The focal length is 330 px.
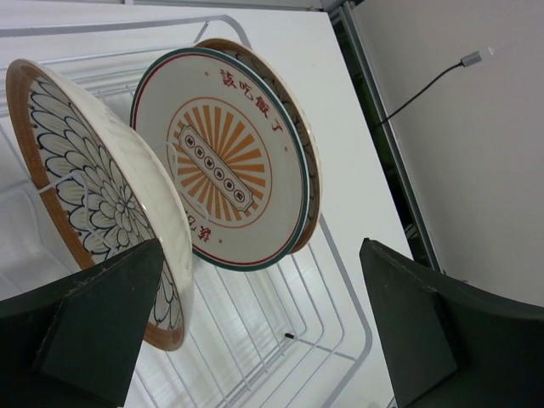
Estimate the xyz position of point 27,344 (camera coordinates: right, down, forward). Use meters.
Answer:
(-0.051, 0.029, 0.067)

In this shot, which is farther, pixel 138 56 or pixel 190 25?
pixel 190 25

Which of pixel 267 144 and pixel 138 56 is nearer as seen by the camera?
pixel 267 144

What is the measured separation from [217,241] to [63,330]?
23.9cm

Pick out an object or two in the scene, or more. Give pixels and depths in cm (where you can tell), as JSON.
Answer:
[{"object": "sunburst plate", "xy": [217, 166], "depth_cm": 29.3}, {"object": "floral plate", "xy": [81, 188]}]

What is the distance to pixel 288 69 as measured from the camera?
0.543m

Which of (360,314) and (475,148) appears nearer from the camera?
(360,314)

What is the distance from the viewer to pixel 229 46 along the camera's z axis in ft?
0.779

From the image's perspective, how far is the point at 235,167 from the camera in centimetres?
28.4

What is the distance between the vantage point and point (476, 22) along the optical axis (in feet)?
2.188

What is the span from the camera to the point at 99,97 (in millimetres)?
344

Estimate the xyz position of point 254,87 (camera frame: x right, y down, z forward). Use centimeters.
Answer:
(-1.5, -8.3, 23.7)

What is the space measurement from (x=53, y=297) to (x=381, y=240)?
61.0 centimetres

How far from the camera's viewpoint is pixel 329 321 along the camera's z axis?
50.5cm

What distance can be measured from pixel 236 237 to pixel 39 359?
0.767 ft

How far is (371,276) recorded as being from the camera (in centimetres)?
13.1

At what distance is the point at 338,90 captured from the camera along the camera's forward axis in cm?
62.7

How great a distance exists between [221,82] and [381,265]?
192 millimetres
